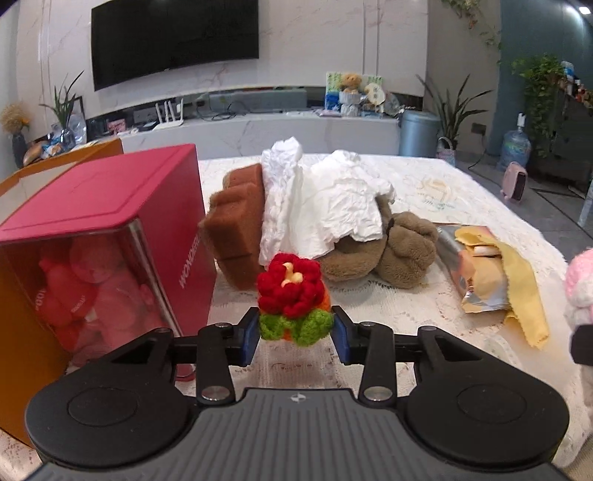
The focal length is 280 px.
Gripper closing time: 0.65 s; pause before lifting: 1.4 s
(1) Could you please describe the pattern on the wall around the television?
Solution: Marble-like veining
(2) How far back from the lens is the spot at pixel (254, 133)? Round it.
Solution: Around 146 cm.
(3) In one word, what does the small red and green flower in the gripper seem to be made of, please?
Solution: Yarn
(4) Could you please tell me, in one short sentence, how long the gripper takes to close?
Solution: The gripper takes 0.65 s to close.
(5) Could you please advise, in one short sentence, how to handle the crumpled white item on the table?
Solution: Pinch it gently so that it doesn't tear.
(6) From the viewpoint of this shot, is the red box at (111, 236) under 5 cm away?
Solution: No.
(7) Find the depth of the spot at pixel (477, 130). Round it.
Solution: Around 173 cm.
